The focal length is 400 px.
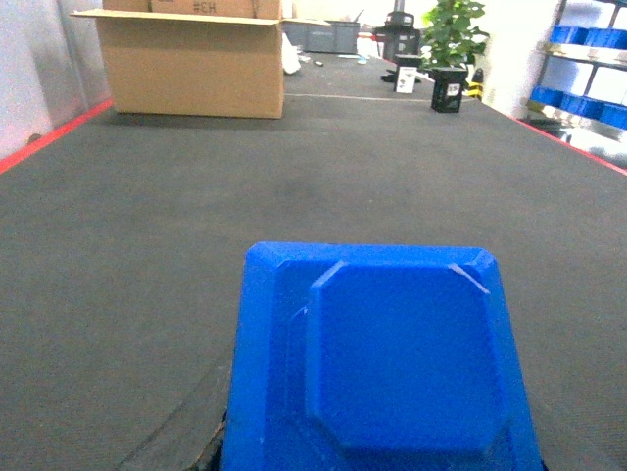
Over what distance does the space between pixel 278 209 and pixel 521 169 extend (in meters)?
0.58

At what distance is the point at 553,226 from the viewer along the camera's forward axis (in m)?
0.64

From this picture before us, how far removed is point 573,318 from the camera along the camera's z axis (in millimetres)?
439

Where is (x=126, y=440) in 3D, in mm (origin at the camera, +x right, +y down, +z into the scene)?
(-147, 147, 298)

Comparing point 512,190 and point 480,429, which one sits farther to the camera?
point 512,190

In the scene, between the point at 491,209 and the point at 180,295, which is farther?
the point at 491,209

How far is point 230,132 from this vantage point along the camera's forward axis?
3.236ft

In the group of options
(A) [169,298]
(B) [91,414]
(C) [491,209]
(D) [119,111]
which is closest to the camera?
(B) [91,414]

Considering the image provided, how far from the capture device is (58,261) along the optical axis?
484 millimetres

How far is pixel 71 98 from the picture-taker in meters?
1.04

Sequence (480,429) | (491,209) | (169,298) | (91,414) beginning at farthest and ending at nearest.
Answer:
(491,209) → (169,298) → (91,414) → (480,429)

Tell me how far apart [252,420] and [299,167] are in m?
0.77

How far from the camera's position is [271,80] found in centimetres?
106.2

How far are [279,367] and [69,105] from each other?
1.23 m

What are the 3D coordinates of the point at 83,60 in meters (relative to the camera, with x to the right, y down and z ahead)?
(-0.670, -0.522, 1.108)

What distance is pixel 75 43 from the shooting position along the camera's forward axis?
1.07 metres

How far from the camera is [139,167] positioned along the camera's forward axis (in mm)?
762

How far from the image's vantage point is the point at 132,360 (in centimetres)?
36.1

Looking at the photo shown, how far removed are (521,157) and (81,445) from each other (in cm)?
100.1

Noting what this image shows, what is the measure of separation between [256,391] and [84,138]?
3.345ft

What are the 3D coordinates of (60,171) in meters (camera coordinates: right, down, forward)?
(-0.484, -0.138, 0.728)

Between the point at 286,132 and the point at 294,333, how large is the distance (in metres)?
1.00

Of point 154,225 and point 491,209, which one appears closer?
point 154,225
